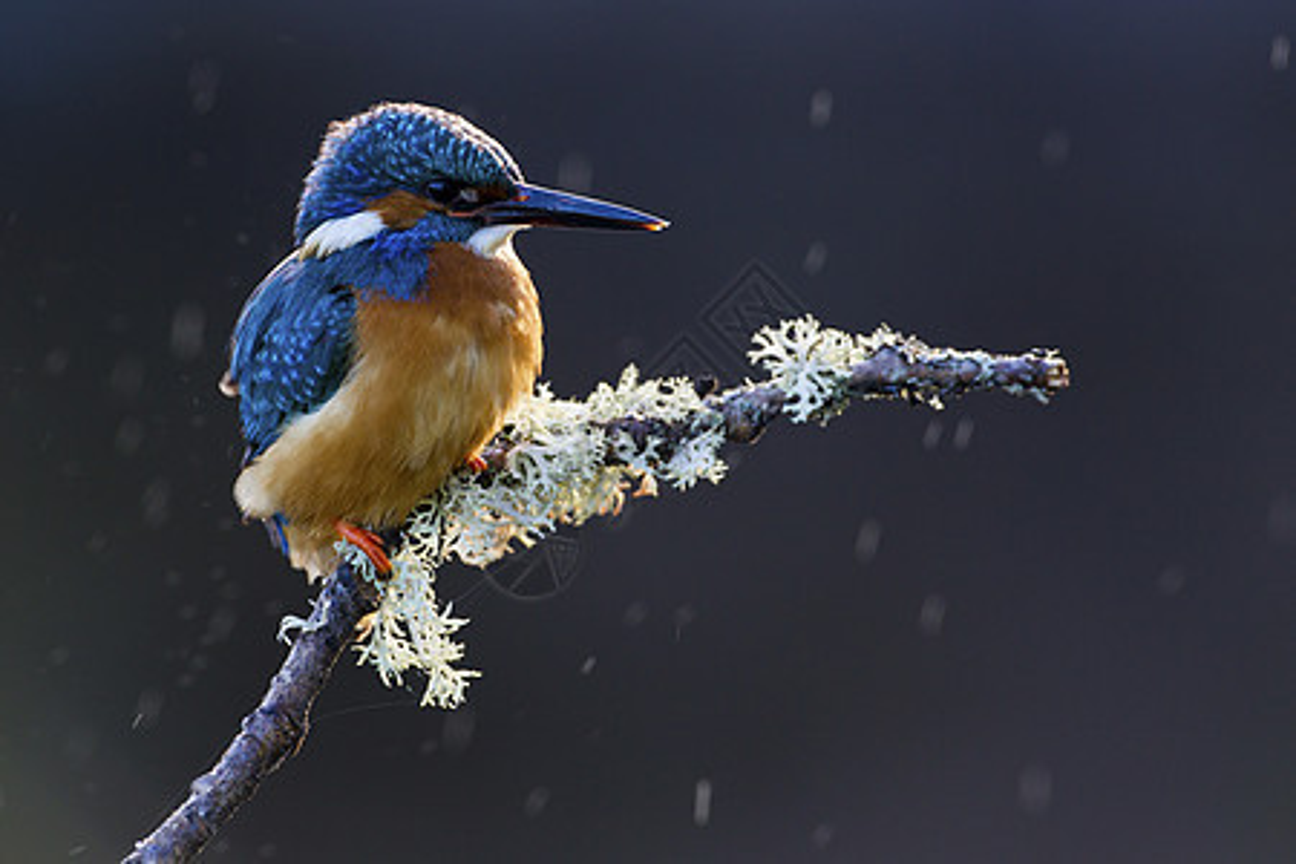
With the gripper opened to 1 in, will the kingfisher fit between the fingers?
No.

